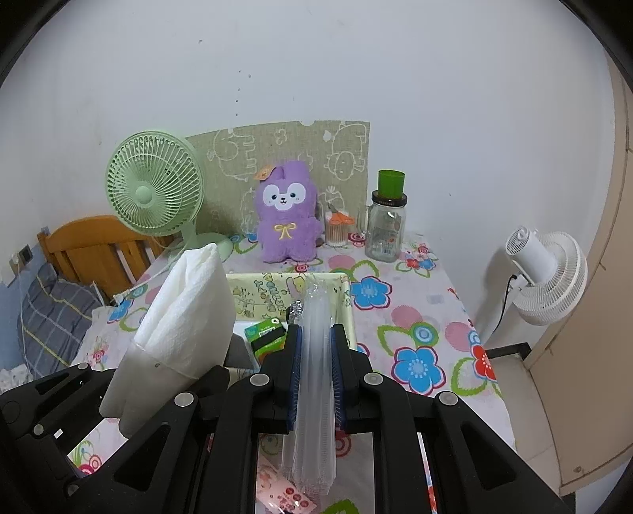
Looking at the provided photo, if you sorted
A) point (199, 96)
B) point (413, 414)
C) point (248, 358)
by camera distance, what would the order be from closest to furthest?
point (413, 414)
point (248, 358)
point (199, 96)

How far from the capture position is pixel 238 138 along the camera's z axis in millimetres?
495

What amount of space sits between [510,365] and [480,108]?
127.1 cm

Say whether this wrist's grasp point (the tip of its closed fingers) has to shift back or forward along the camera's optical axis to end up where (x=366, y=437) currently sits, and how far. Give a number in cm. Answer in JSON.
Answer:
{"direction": "forward", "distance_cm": 9.8}

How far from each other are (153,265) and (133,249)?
22.0 cm

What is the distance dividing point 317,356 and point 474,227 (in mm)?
690

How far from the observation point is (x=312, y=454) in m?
0.073

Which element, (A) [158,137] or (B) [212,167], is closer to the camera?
(A) [158,137]

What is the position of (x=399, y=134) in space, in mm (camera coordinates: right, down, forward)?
(195, -314, 473)

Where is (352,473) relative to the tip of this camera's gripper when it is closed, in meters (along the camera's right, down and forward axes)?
(0.040, 0.180, 0.063)

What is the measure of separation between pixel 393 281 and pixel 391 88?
428 mm

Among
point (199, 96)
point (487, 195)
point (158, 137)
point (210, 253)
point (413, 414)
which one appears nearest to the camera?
point (413, 414)

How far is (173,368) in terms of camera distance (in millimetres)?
77

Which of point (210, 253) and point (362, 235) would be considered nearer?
point (210, 253)

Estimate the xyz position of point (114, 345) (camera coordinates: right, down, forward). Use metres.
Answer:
(-0.374, 0.139, 0.324)

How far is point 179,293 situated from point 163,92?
2.121ft

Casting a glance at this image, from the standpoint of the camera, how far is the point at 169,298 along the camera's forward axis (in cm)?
8.3

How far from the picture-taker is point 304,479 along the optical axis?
6.5 cm

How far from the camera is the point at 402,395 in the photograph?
68 millimetres

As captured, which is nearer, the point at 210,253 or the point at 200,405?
the point at 200,405

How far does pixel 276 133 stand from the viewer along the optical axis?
48.7 cm

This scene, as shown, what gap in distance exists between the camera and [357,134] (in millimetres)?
482

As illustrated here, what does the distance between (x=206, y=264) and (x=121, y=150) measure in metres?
0.416

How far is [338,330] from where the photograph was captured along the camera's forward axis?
0.371 ft

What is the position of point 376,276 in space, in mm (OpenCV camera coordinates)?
(122, 12, 469)

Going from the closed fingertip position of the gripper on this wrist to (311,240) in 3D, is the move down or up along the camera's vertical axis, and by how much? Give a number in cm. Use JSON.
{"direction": "up", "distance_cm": 10.0}

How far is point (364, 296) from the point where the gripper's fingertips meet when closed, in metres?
0.306
